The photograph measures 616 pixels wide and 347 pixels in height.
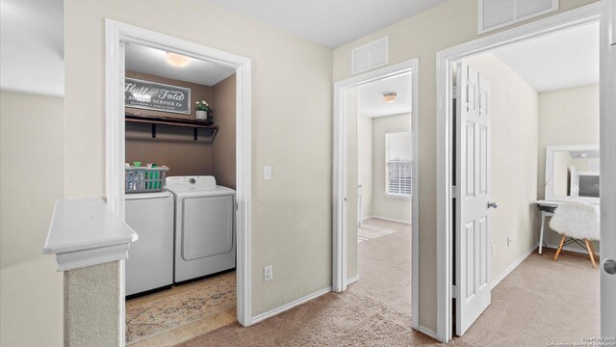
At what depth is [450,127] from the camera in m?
2.04

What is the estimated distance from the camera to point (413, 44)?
218 centimetres

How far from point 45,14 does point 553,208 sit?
5.54 meters

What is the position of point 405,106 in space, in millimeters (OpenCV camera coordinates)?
(1928, -1320, 5590)

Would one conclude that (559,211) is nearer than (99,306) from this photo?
No

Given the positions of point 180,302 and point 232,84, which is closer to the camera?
point 180,302

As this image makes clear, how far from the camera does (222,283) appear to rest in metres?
3.10

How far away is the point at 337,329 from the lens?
7.23ft

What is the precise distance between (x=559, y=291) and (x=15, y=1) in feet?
14.5

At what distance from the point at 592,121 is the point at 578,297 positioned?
8.85ft

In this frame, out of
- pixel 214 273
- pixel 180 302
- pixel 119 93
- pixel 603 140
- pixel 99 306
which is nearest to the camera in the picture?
pixel 99 306

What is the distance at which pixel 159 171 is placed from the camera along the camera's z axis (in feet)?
9.92

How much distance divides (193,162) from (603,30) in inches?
160

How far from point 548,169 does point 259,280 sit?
459 centimetres

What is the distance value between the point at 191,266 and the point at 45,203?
6.74 ft

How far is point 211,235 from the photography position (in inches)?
125

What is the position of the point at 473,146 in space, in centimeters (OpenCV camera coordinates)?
(131, -21, 225)

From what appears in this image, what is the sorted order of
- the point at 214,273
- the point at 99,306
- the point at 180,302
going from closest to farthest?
the point at 99,306
the point at 180,302
the point at 214,273

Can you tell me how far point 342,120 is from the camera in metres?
2.82

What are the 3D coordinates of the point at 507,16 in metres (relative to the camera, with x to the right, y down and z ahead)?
(1.21, -0.95, 1.71)

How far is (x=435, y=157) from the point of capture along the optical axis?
2074 millimetres

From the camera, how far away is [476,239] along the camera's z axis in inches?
90.8

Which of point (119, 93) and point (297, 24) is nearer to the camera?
point (119, 93)
